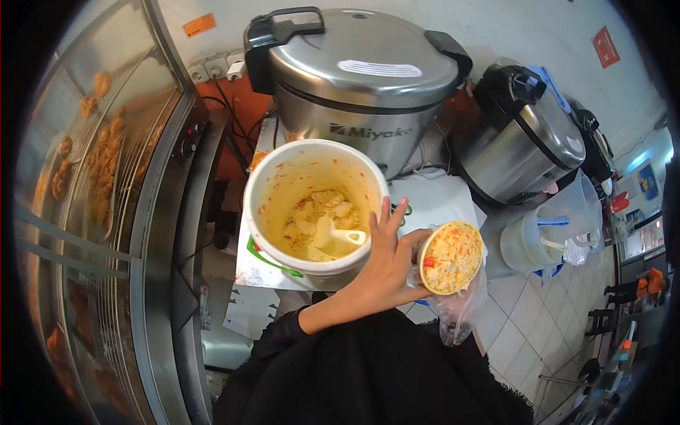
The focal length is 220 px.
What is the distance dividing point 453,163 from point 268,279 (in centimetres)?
63.5

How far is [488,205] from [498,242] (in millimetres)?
129

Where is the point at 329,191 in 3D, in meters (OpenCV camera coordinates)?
(-0.040, -0.050, 0.492)

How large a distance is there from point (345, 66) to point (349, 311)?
0.326 meters

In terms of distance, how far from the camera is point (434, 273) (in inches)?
9.09

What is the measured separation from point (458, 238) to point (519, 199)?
1.559 ft

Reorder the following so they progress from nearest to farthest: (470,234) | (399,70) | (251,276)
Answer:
(470,234) → (399,70) → (251,276)

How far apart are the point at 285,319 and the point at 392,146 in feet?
1.344

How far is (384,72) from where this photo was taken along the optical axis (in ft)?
0.841

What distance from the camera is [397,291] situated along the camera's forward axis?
0.238m

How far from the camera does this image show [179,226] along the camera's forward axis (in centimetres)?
48.7

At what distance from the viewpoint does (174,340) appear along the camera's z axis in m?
0.384

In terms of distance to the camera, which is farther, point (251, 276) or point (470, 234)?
point (251, 276)

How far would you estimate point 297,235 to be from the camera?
1.591 feet

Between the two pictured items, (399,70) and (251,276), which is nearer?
(399,70)

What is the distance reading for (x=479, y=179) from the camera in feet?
1.807

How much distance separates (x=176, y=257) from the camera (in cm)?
45.7

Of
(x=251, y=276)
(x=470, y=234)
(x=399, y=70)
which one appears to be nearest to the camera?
(x=470, y=234)

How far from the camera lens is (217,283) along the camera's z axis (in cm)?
104.9

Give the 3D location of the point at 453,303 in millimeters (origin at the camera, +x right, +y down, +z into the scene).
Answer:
(136, 116, 241)

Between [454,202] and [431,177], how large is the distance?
0.334ft

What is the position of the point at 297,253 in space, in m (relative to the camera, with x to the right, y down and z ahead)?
(-0.116, 0.092, 0.491)
